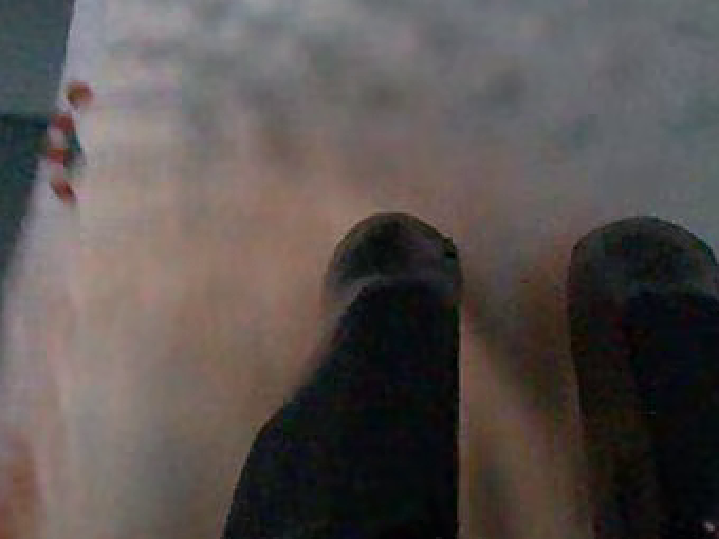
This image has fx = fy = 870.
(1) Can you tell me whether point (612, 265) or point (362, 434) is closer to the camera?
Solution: point (362, 434)
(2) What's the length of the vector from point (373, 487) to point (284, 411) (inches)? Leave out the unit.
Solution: 0.6
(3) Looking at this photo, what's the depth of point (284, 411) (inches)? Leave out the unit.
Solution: 2.9
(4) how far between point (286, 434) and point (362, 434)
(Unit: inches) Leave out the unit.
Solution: 0.3
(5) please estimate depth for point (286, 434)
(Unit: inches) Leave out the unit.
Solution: 2.8
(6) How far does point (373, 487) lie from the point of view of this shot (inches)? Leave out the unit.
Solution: 2.5
